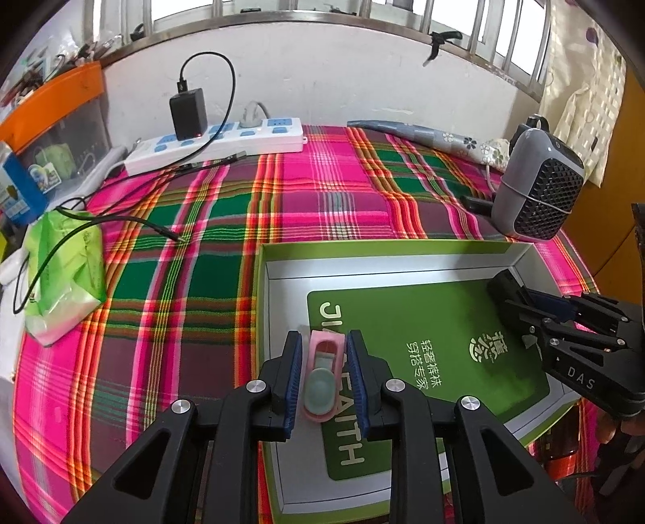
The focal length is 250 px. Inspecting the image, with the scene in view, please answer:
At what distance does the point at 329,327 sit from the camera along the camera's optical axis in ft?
0.49

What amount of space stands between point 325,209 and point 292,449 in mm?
183

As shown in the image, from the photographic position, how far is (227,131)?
0.893ft

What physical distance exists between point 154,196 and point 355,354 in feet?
0.87

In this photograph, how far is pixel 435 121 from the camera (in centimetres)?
46.8

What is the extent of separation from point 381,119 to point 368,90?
76mm

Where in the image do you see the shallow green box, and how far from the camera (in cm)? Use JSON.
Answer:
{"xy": [363, 262], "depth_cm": 16.3}

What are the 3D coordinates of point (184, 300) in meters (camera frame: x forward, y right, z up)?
(0.152, -0.094, -0.018)

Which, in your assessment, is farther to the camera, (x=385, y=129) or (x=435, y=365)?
(x=385, y=129)

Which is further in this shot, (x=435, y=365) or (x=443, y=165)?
(x=443, y=165)

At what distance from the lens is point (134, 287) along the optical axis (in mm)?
154

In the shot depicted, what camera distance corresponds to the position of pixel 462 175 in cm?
30.1

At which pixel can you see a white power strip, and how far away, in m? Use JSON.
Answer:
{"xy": [226, 141], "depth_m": 0.256}

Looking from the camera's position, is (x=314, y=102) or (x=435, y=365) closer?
(x=435, y=365)

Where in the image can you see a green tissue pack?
(60, 274)

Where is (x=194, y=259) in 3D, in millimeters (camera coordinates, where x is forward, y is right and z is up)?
(173, -98, 11)

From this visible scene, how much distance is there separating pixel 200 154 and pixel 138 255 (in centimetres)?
15.9

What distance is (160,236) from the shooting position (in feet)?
0.61

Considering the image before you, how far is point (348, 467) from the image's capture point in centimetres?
10.0

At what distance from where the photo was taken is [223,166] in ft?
0.84

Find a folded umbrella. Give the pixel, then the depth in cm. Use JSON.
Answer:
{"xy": [422, 134], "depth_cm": 32.6}
